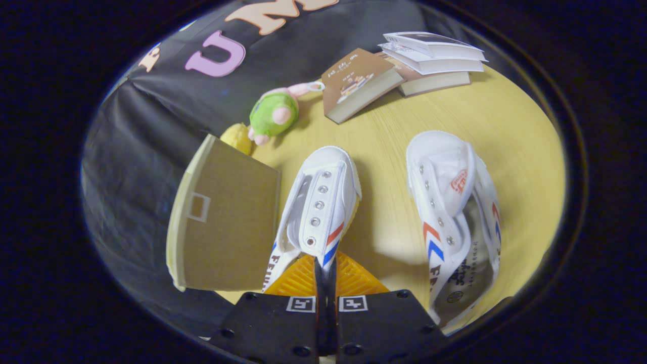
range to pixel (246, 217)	10 inches
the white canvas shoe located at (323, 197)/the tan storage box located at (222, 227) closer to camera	the white canvas shoe
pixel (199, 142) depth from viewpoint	28 inches
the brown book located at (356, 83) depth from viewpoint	9 inches
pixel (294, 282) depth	4 inches
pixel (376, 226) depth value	8 inches
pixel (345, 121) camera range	12 inches
